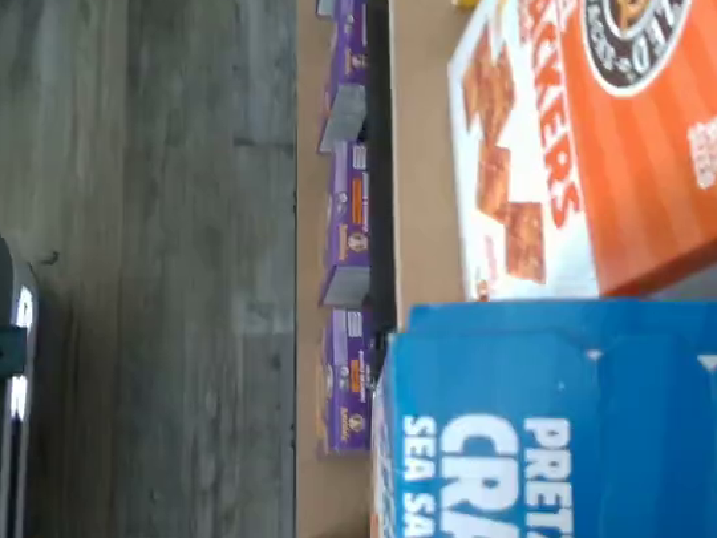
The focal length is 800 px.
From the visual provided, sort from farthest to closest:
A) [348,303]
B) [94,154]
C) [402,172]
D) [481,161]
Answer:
1. [94,154]
2. [348,303]
3. [402,172]
4. [481,161]

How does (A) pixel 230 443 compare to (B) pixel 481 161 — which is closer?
(B) pixel 481 161

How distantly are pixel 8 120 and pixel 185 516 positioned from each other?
56.5cm

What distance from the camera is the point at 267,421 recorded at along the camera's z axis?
103.4cm

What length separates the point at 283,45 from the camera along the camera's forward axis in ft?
3.863

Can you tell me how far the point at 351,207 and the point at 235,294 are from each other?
30.0 cm

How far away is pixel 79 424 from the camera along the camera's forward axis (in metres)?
1.001

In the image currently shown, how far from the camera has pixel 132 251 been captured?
1067mm

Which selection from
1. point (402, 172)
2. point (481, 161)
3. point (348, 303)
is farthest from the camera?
point (348, 303)

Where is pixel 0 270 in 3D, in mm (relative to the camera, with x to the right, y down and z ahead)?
(-308, 1, 710)

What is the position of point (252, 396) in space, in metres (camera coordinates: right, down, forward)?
(-0.136, 0.164, 1.039)

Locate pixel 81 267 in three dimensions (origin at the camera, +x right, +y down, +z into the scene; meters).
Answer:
(-0.355, -0.002, 1.052)

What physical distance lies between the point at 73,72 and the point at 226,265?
339 mm

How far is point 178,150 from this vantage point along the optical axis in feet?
3.651

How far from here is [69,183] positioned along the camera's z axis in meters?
1.078

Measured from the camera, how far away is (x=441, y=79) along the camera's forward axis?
1.235 ft

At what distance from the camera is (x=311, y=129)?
107.9cm

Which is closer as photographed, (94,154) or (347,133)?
(347,133)

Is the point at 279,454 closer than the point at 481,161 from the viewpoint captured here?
No

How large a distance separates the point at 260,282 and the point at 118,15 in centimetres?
43.2

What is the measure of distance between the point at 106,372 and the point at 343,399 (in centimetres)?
38.6

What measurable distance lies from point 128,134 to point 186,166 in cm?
8.8

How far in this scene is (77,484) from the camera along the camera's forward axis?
983mm
